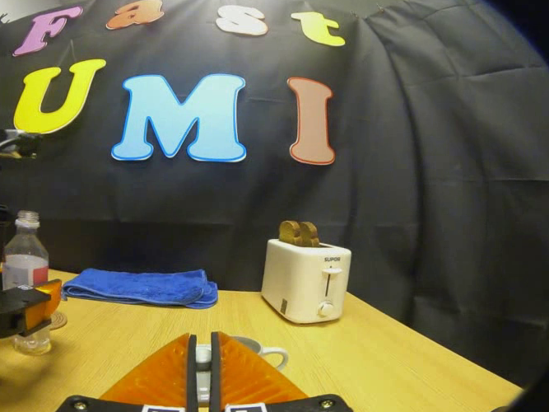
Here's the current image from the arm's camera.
Input: Give the depth of the folded blue cloth located at x=137, y=286 relative to the camera. Use inches.
Output: 19.6 in
Input: Where along the depth axis is the white toaster located at x=307, y=281, counting from the camera? Use inches.
Output: 18.5 in
Input: camera to the point at x=154, y=33 distance pls
Use inches.
Output: 24.7 in
